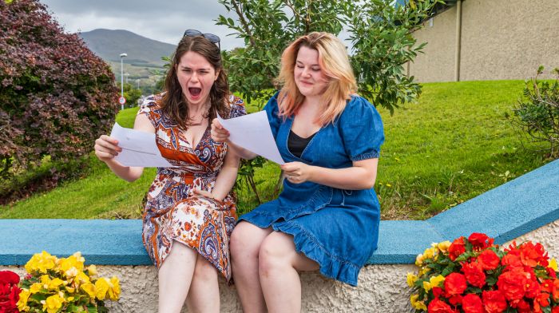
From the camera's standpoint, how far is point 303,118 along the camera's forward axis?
2.45 m

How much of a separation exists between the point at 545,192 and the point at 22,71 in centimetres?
652

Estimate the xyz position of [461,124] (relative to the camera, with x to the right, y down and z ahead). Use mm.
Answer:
(2352, -419, 6566)

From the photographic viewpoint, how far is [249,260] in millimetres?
2213

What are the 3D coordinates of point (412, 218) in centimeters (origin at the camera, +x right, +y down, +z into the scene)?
(98, 45, 372)

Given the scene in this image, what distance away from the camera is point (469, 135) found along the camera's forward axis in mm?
5902

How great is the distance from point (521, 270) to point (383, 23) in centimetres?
205

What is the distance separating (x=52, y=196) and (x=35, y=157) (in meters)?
0.60

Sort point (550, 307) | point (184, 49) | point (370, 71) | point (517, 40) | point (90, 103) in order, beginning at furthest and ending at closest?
point (517, 40) > point (90, 103) > point (370, 71) > point (184, 49) > point (550, 307)

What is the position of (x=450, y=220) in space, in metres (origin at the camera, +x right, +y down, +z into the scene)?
(0.98, 0.37, 2.91)

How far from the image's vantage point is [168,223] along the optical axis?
2215 mm

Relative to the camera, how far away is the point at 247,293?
7.35ft

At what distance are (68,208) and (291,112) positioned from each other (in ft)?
13.9

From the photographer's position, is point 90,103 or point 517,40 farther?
point 517,40

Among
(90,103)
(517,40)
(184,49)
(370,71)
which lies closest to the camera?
(184,49)

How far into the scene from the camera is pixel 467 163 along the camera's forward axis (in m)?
4.57

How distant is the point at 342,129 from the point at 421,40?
19.6 meters

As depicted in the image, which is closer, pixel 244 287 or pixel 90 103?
pixel 244 287

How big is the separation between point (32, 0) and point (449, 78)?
13.8 metres

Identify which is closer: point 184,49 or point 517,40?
point 184,49

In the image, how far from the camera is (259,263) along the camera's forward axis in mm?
2166

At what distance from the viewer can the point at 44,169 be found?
7.86m

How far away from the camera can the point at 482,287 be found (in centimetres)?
204
